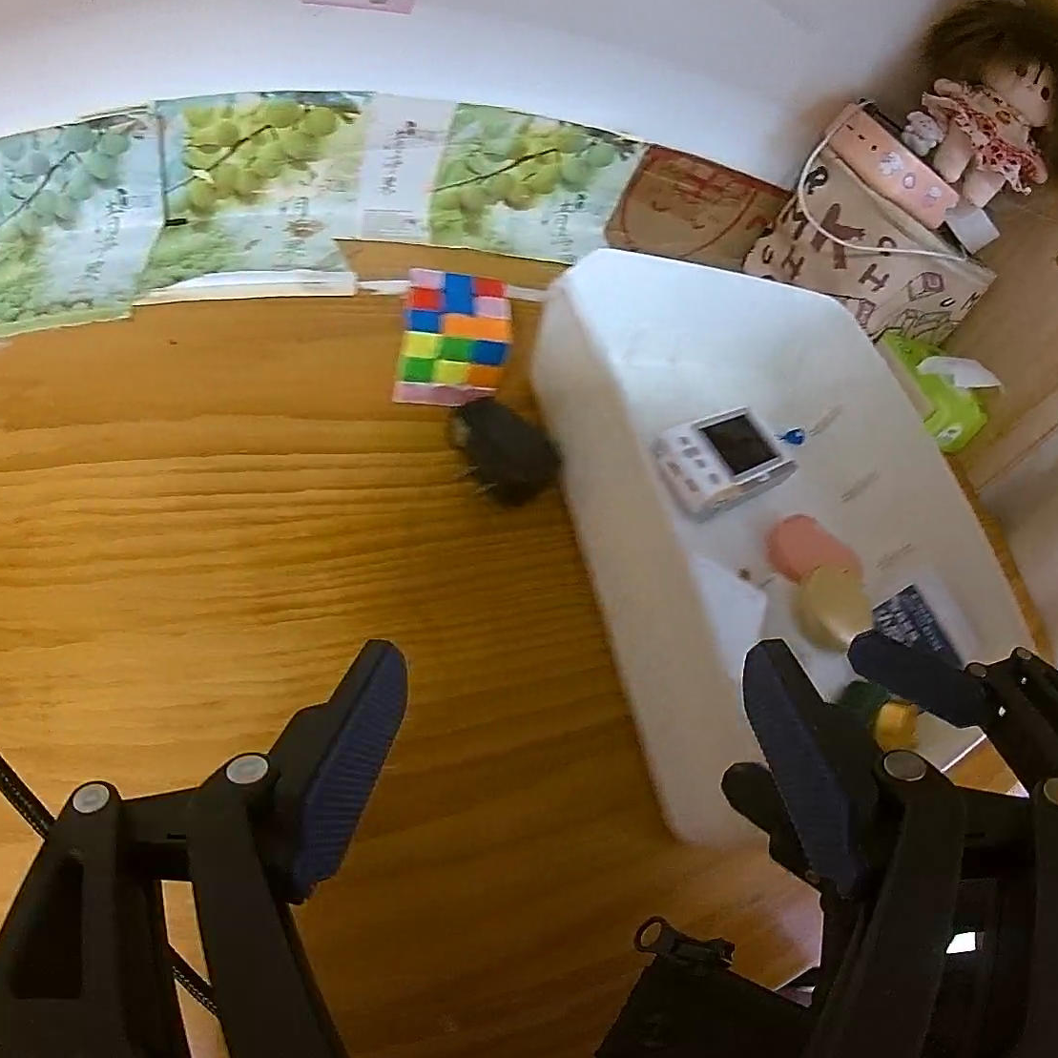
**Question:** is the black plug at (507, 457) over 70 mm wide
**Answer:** no

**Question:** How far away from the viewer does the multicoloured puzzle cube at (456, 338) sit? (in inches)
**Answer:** 11.2 in

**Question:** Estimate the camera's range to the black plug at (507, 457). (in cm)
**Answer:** 29.4 cm

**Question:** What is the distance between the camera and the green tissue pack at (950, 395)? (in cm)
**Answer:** 44.8 cm

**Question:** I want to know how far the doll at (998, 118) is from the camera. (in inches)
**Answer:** 12.8 in

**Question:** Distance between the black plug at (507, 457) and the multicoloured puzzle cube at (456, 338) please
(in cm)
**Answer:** 6.6 cm

